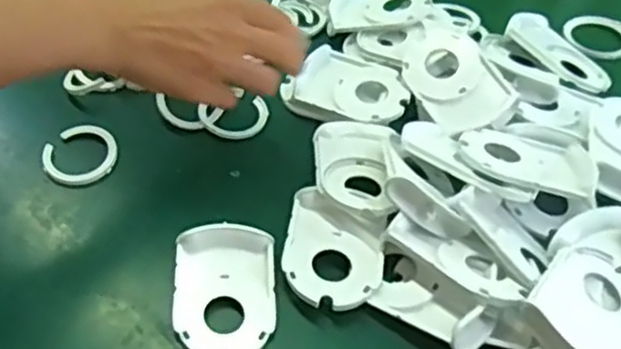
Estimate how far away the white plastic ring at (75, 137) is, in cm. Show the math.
Edge pixels: (41, 155), (119, 155)
True span ≈ 5.5 cm
Span in the image = 119 - 41 = 78 px
Focal length ≈ 710 px
Distance from the camera = focal length * true span / span in the image = 710 * 5.5 / 78 = 50.1 cm
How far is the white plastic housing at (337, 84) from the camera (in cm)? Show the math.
Edge pixels: (293, 77), (402, 117)
True span ≈ 8.6 cm
Span in the image = sqrt((402 - 293)^2 + (117 - 77)^2) = 116 px
Distance from the camera = focal length * true span / span in the image = 710 * 8.6 / 116 = 52.6 cm
